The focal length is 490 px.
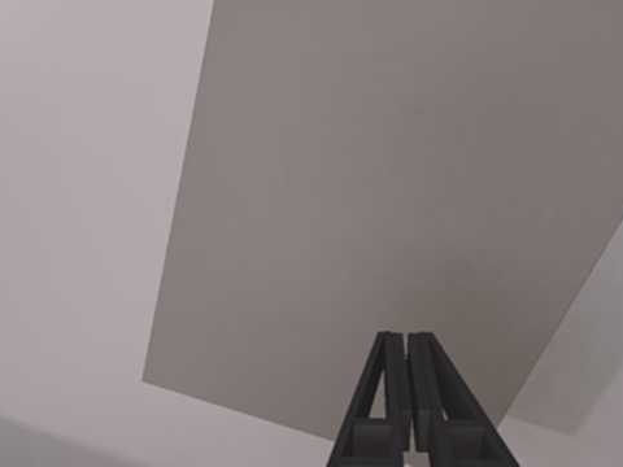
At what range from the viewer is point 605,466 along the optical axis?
28.3cm

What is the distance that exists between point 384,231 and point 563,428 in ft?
0.624

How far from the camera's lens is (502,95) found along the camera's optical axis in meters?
0.160

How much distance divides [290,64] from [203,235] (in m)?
0.075

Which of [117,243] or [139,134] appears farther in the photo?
[117,243]

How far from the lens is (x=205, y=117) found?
17.9cm

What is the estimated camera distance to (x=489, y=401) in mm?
208

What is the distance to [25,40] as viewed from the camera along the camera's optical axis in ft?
0.784

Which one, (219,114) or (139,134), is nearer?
(219,114)

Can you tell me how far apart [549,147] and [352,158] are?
6.9 centimetres

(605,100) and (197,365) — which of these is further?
(197,365)

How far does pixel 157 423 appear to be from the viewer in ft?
1.059

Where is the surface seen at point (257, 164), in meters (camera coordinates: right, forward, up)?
(-0.020, 0.183, 0.026)

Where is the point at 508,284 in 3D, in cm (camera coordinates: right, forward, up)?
(7.6, 18.6, -2.0)

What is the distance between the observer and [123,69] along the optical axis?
23.7 centimetres

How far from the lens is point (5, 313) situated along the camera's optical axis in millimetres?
305

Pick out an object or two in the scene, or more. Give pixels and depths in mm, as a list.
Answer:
- box (409,187): 177 mm

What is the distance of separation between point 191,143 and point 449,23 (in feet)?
0.324
